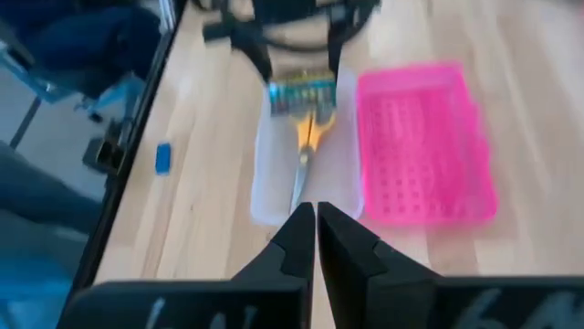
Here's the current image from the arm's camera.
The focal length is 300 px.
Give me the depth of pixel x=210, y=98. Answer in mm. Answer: Approximately 499 millimeters.
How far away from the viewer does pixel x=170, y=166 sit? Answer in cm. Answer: Approximately 45.3 centimeters.
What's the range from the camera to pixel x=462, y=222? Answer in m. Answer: Approximately 0.330 meters.
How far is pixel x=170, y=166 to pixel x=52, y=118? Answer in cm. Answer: Approximately 187.5 centimeters.
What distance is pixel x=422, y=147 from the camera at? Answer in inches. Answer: Approximately 14.7 inches.
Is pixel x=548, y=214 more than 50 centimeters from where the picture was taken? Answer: No.
